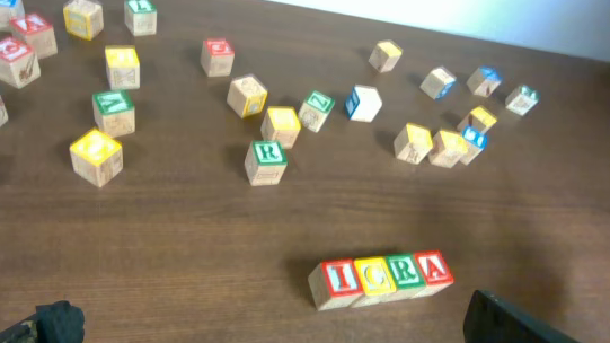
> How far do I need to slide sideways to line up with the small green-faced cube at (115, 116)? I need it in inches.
5.3 inches to the left.
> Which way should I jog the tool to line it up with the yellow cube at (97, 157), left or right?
Easy: left.
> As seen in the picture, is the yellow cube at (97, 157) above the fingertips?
Yes.
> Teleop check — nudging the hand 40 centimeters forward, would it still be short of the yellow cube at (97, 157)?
no
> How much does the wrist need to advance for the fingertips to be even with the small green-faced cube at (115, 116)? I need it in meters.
About 0.261 meters, forward only.
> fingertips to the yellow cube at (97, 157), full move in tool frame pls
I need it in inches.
You'd move 5.3 inches to the left, 1.4 inches down and 8.3 inches forward.
